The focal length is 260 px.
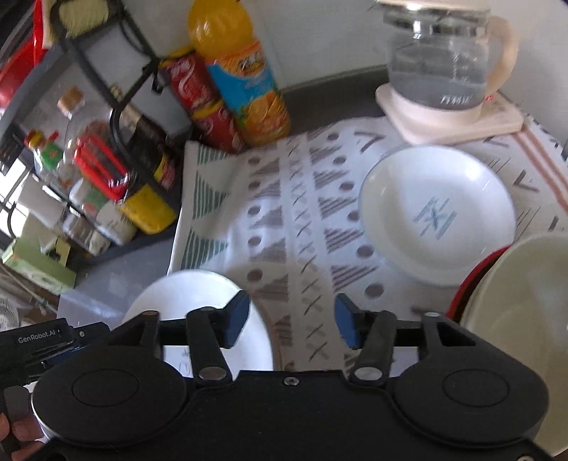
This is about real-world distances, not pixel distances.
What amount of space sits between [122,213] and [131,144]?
0.14 meters

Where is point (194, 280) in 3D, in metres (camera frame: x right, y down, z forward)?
(-0.104, 0.050, 0.270)

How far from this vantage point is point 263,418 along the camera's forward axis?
1.69 inches

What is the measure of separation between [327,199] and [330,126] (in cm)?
13.1

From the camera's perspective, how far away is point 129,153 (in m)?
0.23

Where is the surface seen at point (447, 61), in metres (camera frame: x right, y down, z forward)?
(0.174, -0.193, 0.209)

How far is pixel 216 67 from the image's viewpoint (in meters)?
0.28

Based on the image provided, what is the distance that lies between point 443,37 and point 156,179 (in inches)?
14.22

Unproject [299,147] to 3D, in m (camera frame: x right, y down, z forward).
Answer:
(0.011, -0.127, 0.370)

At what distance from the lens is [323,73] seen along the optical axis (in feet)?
1.26

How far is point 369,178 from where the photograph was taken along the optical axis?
0.27 metres

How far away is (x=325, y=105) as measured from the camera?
39.4 cm

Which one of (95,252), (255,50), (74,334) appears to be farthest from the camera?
(95,252)

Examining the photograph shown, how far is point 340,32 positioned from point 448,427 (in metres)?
0.46

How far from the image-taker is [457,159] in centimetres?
25.5

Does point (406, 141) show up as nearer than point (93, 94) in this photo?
No

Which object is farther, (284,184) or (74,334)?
(284,184)

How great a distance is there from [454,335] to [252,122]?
14.31 inches

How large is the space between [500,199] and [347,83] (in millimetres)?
303

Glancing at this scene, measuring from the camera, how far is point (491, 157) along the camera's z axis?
267mm

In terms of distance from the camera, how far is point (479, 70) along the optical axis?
20.8 cm

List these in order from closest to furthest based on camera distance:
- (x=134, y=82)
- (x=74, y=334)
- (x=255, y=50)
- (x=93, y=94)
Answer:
(x=74, y=334) → (x=93, y=94) → (x=255, y=50) → (x=134, y=82)
